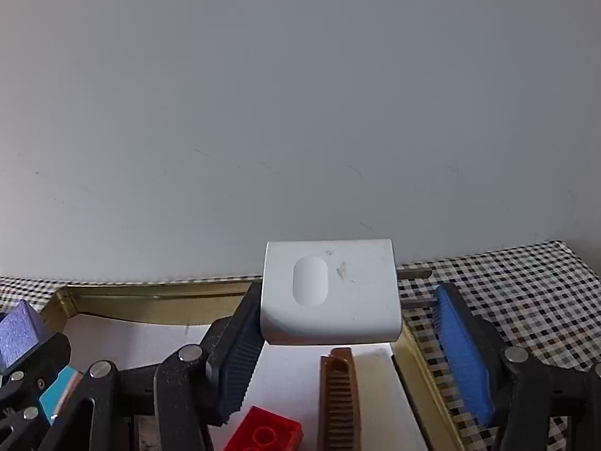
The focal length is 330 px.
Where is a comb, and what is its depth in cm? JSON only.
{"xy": [338, 416], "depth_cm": 16.1}
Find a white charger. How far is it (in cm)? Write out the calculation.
Position in the image: (330, 298)
Edge pixels: (262, 295), (398, 291)
Size in pixels = sqrt((398 - 262)^2 + (295 - 291)^2) = 136 px
Actual size ≈ 4.4 cm
Depth = focal length * actual size / size in pixels = 330 * 4.4 / 136 = 10.7 cm
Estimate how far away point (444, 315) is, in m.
0.103
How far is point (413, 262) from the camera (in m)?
0.349
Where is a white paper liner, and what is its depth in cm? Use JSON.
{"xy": [156, 348], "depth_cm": 20.5}
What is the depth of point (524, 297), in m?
0.279
